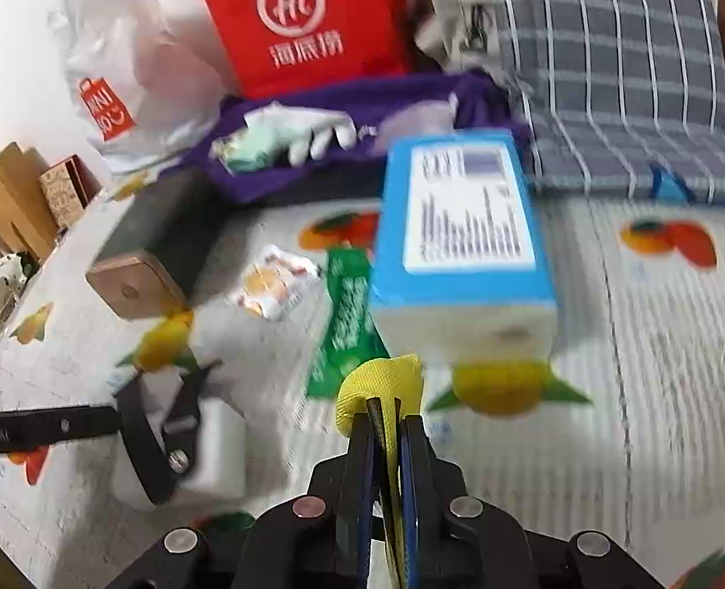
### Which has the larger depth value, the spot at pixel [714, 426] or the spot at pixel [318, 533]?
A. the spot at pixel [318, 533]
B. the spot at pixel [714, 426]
B.

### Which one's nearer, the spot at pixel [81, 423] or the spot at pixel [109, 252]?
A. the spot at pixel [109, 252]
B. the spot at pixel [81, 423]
B.

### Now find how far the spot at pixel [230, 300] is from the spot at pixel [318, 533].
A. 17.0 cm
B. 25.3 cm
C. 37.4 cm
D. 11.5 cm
B.

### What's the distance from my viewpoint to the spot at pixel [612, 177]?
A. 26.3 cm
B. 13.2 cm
A.

